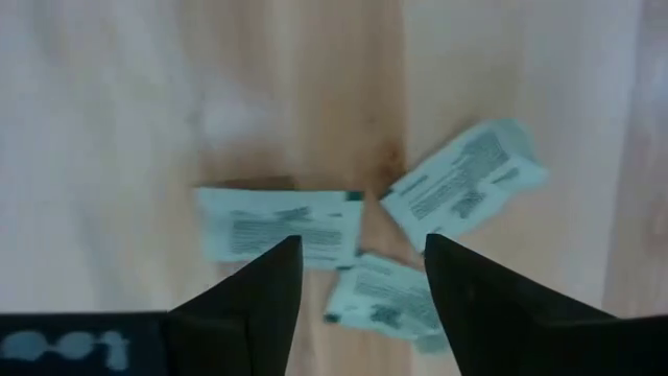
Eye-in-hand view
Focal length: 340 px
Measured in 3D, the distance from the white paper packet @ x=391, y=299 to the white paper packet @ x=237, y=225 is 7 centimetres.
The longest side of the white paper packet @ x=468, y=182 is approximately 6 centimetres.
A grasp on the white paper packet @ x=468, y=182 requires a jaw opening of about 3 centimetres.
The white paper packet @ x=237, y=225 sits 13 centimetres from the camera.
